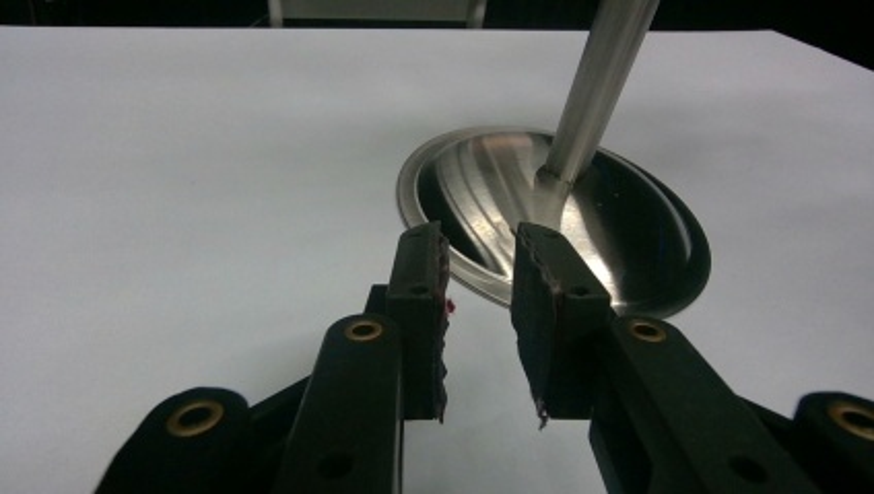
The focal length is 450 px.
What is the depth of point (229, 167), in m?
0.203
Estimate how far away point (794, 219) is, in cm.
23.9
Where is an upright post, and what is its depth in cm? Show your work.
Pixel: (600, 93)
Endpoints: (575, 77), (618, 96)
Size in pixels = √((618 - 575)² + (96 - 77)²) = 47 px
Real size ≈ 1.8 cm
Depth = focal length × real size / size in pixels = 450 × 1.8 / 47 = 17.2 cm
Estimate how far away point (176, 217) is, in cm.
17.4
